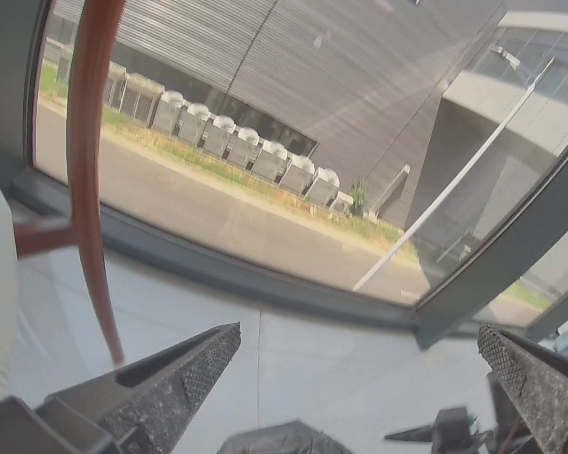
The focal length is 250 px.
### Work out which of the point at (366,74) and the point at (453,324) is closer to the camera.
The point at (366,74).

### Range to the point at (146,341)?
About 20.7 in.

### Depth of the point at (400,168) from the viewer?
About 22.5 in.

### What is the depth value of the point at (426,338)?
About 33.4 in.

### Hey, which is nearer the camera, the point at (219,184) or the point at (454,379)?
The point at (219,184).

